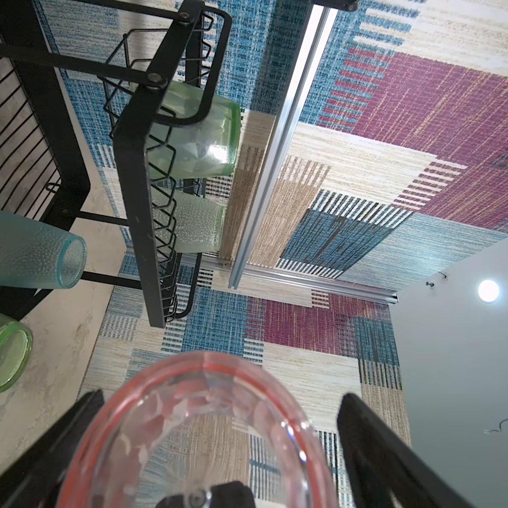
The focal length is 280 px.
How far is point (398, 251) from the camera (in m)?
0.764
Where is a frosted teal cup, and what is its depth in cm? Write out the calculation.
Location: (11, 249)
Opposite edges: (6, 286), (16, 215)
Apparent size = √((16 − 6)² + (286 − 215)²) = 72 px
True size ≈ 7.3 cm
Distance from the camera = focal length × true size / apparent size = 280 × 7.3 / 72 = 28.4 cm
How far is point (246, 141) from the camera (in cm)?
56.7
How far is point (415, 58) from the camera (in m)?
0.389
